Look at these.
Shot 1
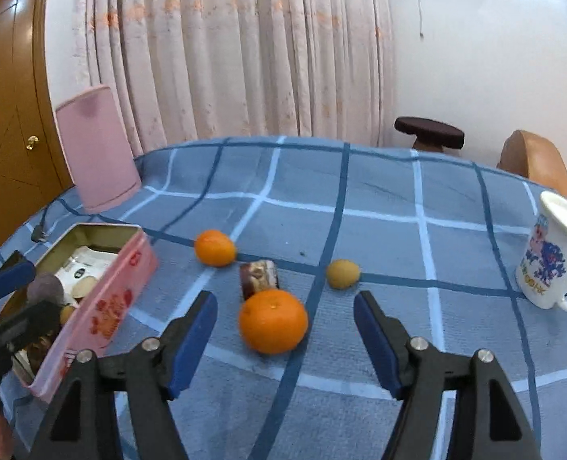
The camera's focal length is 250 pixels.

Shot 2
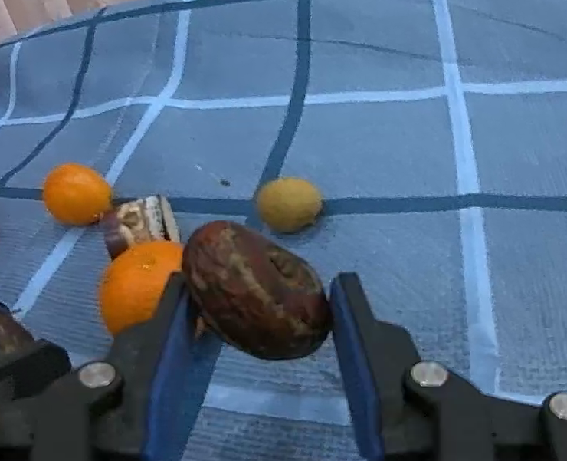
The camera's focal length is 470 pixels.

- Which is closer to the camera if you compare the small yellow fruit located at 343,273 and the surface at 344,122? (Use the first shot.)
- the small yellow fruit located at 343,273
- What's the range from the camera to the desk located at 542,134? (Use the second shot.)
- Roughly 0.233 m.
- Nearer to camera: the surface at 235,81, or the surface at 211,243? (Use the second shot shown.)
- The surface at 211,243, I think.
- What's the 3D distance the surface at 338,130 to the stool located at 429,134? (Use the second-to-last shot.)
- ~0.730 m
